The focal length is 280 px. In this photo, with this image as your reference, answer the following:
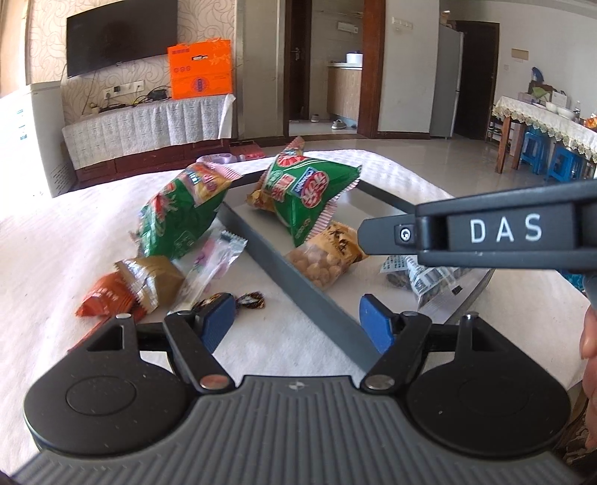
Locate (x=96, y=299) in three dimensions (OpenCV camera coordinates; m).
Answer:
(-0.170, 0.055, 0.184)

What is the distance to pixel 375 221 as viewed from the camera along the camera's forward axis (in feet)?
0.460

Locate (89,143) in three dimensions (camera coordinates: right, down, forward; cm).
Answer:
(-140.6, -61.2, 141.0)

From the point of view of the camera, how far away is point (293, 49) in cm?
307.5

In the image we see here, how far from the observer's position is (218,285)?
24.6 cm

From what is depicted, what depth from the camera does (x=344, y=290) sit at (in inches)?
9.52

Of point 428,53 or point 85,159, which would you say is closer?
point 85,159

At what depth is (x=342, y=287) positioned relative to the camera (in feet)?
0.804

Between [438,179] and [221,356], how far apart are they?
208.2 cm

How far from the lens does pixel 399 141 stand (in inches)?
109.49

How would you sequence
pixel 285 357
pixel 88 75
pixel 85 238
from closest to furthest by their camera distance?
pixel 285 357 < pixel 85 238 < pixel 88 75

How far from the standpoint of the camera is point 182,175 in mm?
251

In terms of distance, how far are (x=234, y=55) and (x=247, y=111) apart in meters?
0.497

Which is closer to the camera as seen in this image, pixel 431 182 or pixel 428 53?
pixel 431 182

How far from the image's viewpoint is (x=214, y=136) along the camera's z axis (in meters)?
1.762

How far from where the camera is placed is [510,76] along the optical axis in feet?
9.214

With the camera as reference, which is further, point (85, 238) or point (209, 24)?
point (209, 24)

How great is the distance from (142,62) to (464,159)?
308.7 centimetres

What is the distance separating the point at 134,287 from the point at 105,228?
192mm

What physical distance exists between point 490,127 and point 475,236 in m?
4.770

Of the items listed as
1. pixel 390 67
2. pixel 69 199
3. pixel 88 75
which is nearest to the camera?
pixel 69 199

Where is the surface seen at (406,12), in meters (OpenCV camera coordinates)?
(1.129, -2.326, 2.055)

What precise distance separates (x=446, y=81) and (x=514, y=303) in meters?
3.560
